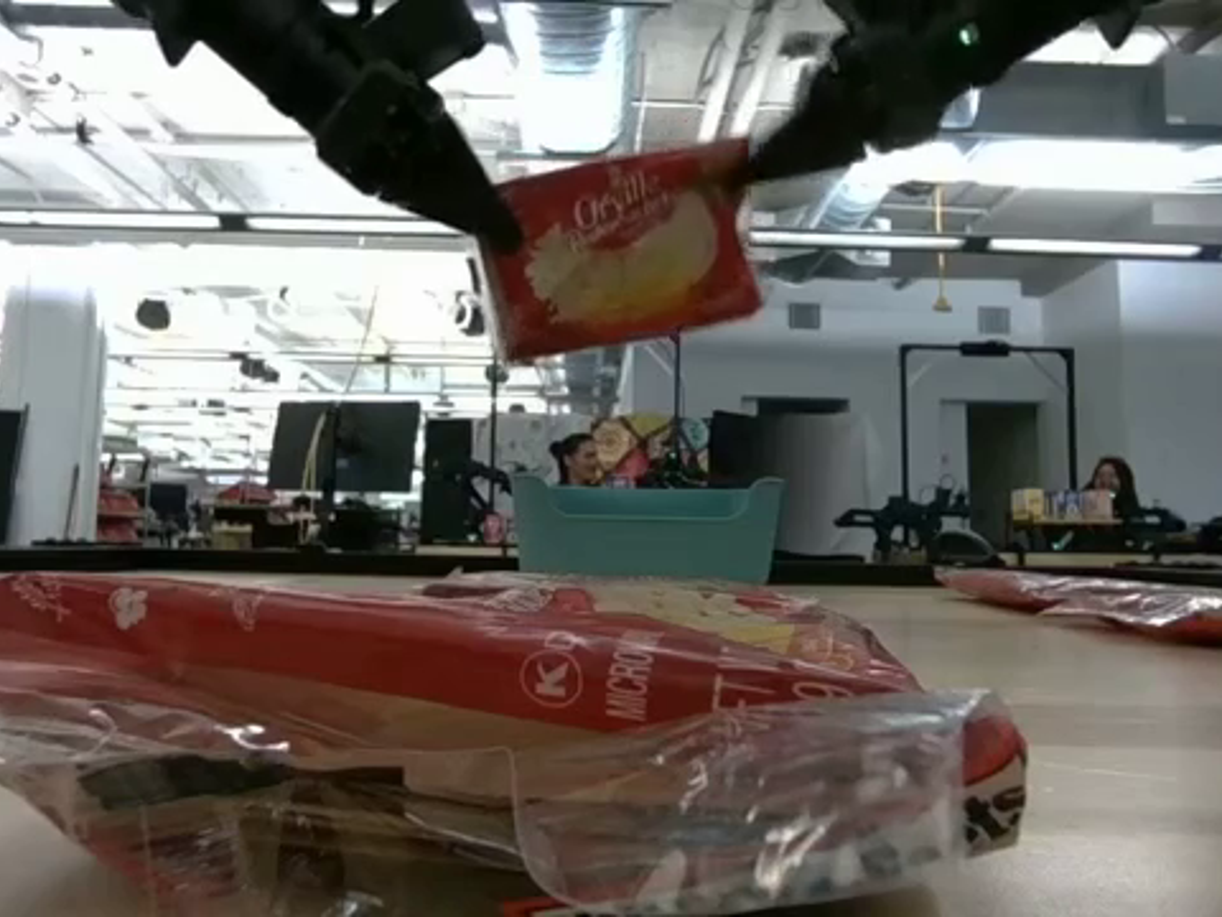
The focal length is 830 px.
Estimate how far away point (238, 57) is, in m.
0.438
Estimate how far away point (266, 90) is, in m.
0.450
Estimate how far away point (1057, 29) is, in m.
0.417
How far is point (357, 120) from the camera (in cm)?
38.4
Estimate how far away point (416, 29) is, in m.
0.438
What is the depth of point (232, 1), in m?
0.425
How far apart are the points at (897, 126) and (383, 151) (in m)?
0.236
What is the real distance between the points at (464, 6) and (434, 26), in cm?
2.0
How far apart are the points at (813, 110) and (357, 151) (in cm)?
23.3
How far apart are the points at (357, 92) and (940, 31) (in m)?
0.287
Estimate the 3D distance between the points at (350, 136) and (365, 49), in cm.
8.2
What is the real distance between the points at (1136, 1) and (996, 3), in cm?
6.3
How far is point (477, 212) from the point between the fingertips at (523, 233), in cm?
3.1
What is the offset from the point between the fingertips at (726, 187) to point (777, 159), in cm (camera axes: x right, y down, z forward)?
2.4, -0.7, -2.5
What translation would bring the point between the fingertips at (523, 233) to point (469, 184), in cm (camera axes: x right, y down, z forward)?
-2.8, -2.1, -2.3
